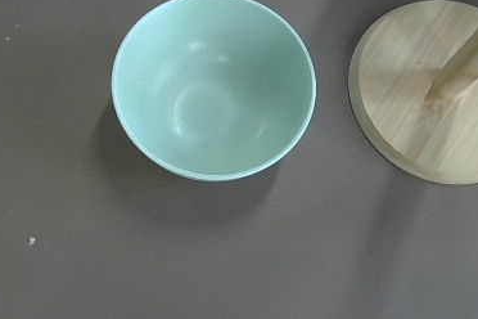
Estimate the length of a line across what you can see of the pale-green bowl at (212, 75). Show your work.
Physical size ≈ 13.3 cm
Edge pixels: (112, 86), (315, 86)
Apparent size = 315 − 112 = 203 px
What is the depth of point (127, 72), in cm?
39.8
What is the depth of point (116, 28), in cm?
46.0
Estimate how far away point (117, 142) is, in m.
0.433
